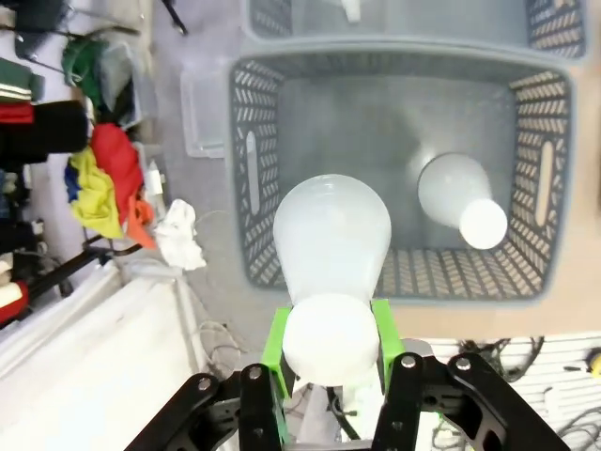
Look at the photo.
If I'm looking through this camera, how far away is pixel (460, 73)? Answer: 12 inches.
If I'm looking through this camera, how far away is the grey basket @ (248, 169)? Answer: 13 inches.
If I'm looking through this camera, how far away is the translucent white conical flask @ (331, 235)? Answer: 7 inches.
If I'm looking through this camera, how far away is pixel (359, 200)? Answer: 8 inches.
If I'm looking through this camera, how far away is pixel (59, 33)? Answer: 38 inches.
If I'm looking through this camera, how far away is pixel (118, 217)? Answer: 50 inches.
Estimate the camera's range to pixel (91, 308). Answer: 55 inches.
